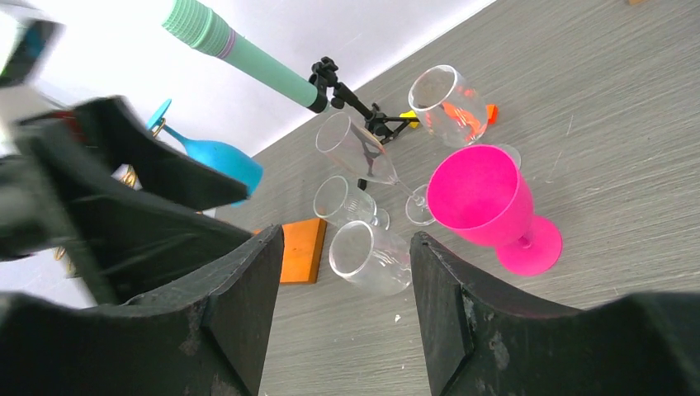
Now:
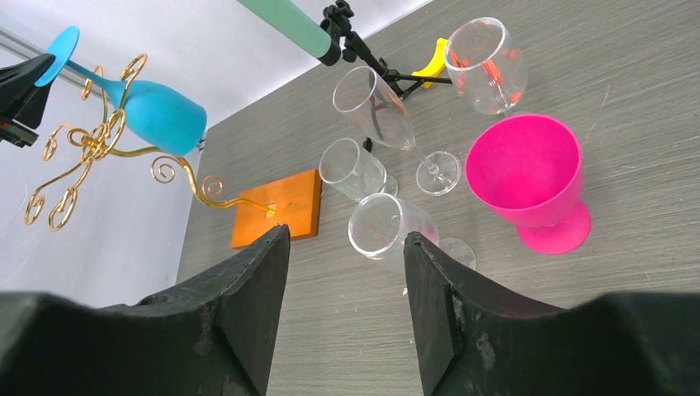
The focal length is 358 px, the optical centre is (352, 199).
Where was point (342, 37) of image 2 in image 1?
[330, 88]
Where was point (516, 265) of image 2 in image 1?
hidden
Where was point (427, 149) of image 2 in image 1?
[414, 183]
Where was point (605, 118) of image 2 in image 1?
[570, 145]
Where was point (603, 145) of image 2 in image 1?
[570, 170]
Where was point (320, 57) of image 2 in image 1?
[309, 106]
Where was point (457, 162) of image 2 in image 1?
hidden
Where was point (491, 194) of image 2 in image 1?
[456, 218]
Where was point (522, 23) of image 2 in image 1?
[495, 65]
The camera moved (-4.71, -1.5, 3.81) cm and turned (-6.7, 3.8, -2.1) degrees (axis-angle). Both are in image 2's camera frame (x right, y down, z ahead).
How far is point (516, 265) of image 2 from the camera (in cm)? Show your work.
In image 1: hidden, so can't triangulate
Depth by eye ≈ 40.5 cm
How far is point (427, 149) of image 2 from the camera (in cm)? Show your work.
In image 1: (414, 183)
Lens distortion: small
Without the rotation = (414, 183) rotated by (6.7, -3.8, 2.1) degrees = (392, 143)
Shift in x = 392 − 427 = -35 px
Pixels from centre = 392 − 352 = 40 px
Depth = (focal length × move right − pixels from centre × move ahead) ÷ shift = (358 × (-4.71) − 40 × 3.81) ÷ (-35) = (-1686.18 − 152.4) ÷ (-35) = -1838.58 ÷ (-35) = 52.5 cm
